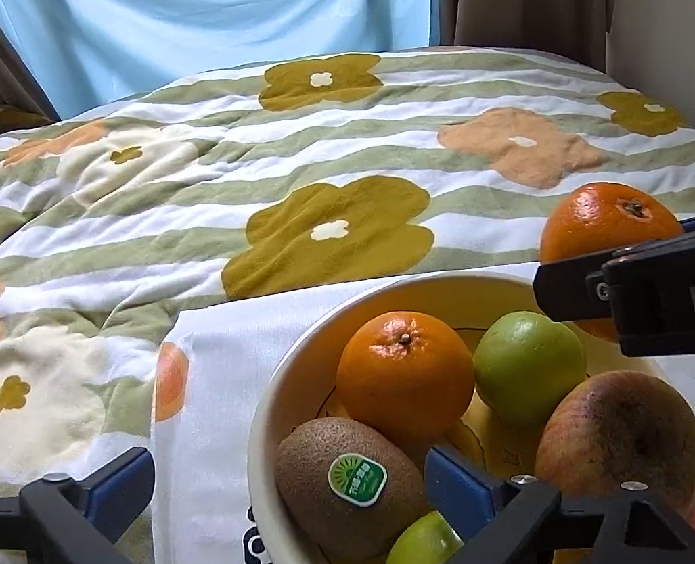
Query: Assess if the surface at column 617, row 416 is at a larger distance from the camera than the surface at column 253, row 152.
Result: No.
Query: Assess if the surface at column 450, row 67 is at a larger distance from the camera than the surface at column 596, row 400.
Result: Yes.
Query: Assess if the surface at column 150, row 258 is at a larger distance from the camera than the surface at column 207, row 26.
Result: No.
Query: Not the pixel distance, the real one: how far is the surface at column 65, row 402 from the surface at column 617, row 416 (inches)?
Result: 20.6 inches.
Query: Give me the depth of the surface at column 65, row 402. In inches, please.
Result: 18.9 inches.
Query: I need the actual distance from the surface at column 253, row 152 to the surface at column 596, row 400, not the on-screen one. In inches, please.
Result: 31.3 inches.
